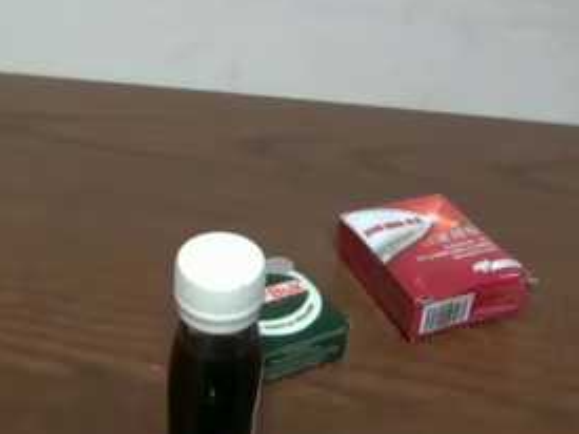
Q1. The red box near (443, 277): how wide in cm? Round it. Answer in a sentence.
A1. The red box near (443, 277) has a width of 8 cm.

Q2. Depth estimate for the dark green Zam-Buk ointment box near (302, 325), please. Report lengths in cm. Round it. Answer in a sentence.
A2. From where the picture was taken, the dark green Zam-Buk ointment box near (302, 325) is about 32 cm away.

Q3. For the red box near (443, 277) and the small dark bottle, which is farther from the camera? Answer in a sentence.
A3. From the camera's viewpoint, the farther of the red box near (443, 277) and the small dark bottle is the red box.

